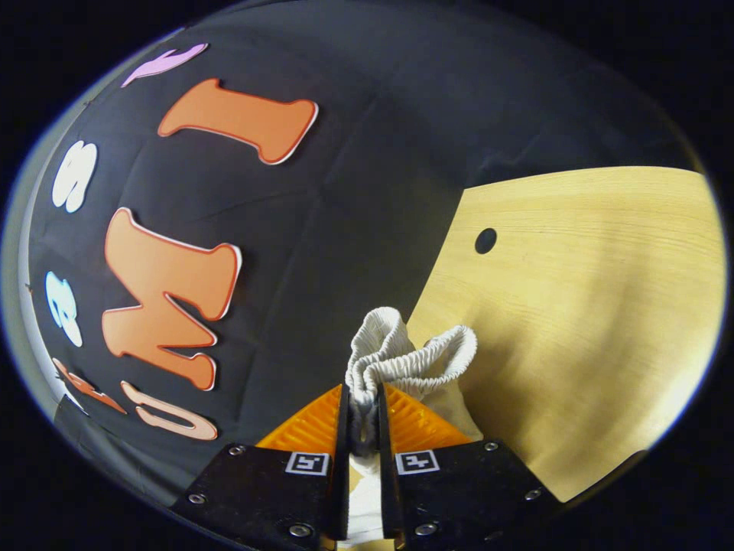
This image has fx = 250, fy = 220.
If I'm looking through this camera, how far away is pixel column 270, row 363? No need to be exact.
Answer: 0.42 metres
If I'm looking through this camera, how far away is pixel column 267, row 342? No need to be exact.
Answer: 0.41 metres
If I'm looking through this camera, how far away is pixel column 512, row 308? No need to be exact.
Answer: 0.29 metres
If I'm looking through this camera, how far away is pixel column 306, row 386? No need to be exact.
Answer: 0.47 metres
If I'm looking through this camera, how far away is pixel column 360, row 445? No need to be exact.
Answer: 0.09 metres
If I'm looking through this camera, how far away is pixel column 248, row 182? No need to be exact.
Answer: 0.33 metres
